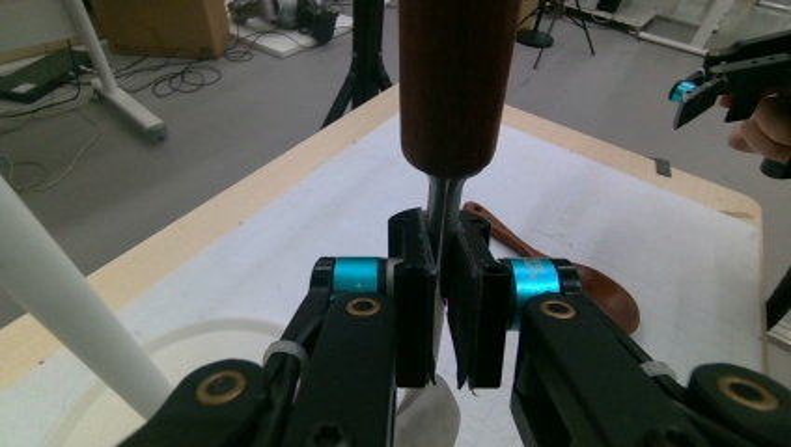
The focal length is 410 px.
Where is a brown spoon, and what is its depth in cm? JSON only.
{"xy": [603, 289], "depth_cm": 40.4}
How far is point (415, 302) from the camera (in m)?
0.079
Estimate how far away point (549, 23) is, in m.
2.896
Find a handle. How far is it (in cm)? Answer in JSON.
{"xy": [457, 32], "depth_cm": 7.1}
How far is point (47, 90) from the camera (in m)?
1.711
